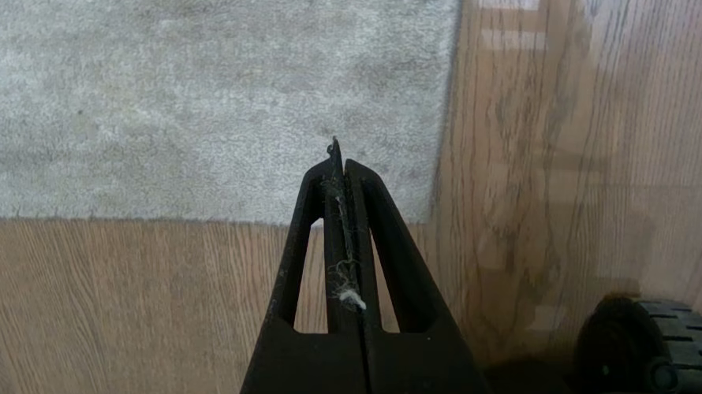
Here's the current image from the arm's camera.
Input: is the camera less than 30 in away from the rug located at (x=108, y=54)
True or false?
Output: true
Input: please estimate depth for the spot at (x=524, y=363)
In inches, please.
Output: 23.1
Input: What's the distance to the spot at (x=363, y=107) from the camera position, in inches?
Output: 18.0
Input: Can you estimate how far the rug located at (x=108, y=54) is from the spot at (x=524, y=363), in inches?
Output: 21.1
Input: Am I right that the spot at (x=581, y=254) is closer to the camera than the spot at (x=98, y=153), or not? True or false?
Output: false
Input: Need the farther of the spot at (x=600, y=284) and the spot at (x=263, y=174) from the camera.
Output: spot at (x=600, y=284)
